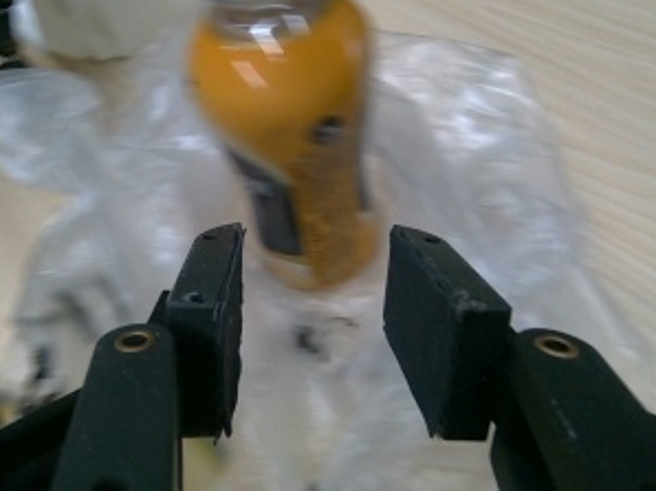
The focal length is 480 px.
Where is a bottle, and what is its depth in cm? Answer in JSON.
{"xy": [280, 38], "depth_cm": 12.4}
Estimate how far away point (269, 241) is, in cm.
20.4
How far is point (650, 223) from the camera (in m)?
0.220
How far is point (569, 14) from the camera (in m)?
0.293
